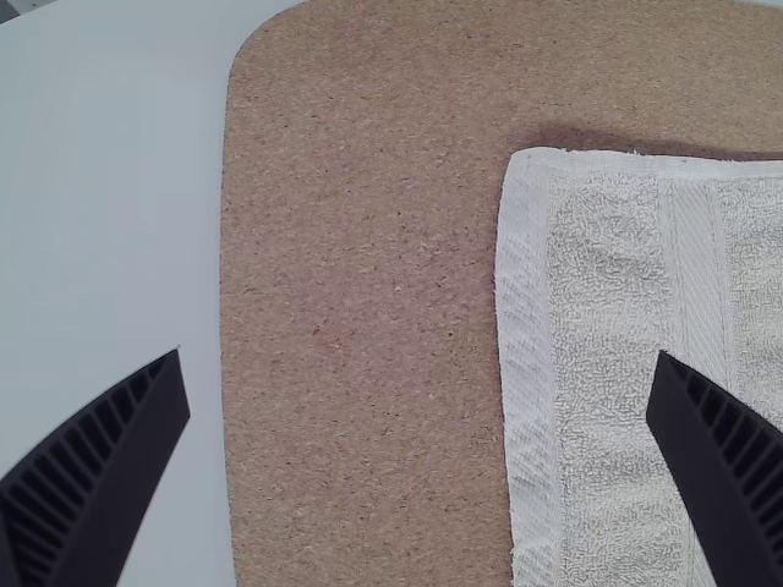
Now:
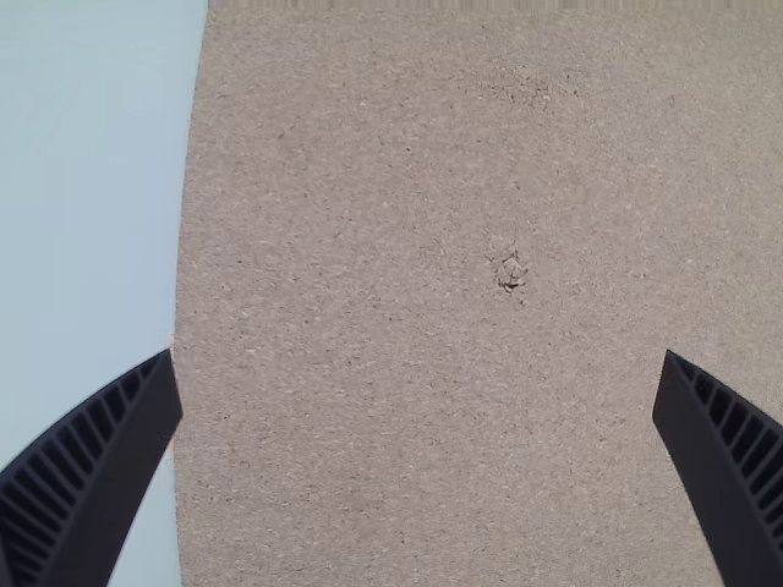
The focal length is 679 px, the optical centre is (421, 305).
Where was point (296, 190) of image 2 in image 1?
[338, 388]
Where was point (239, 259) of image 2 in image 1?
[288, 462]
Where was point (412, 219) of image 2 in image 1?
[461, 409]
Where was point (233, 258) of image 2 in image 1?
[282, 461]
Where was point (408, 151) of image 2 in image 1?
[450, 336]
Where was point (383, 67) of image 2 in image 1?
[415, 244]
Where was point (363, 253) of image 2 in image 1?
[414, 449]
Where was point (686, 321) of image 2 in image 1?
hidden
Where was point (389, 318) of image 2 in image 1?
[445, 511]
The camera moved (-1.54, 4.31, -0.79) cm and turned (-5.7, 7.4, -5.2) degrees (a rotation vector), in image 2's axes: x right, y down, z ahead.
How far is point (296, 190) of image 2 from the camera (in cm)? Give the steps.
Match in image 1: (338, 388)
Lens distortion: small
Without the rotation = (338, 388) rotated by (5.7, -7.4, 5.2) degrees = (244, 309)
Disparity in y = 309 - 190 = 119 px
Pixels from centre = 309 - 305 = 4 px
Depth = (focal length * move down - pixels from centre * move ahead) / disparity = (679 * 4.31 - 4 * (-0.79)) / 119 = (2926.49 - (-3.16)) / 119 = 2929.65 / 119 = 24.6 cm
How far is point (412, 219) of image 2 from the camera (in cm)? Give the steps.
Match in image 1: (461, 409)
Lens distortion: small
Without the rotation = (461, 409) rotated by (5.7, -7.4, 5.2) degrees = (367, 340)
Disparity in y = 340 - 219 = 121 px
Pixels from centre = 340 - 305 = 35 px
Depth = (focal length * move down - pixels from centre * move ahead) / disparity = (679 * 4.31 - 35 * (-0.79)) / 121 = (2926.49 - (-27.65)) / 121 = 2954.14 / 121 = 24.4 cm
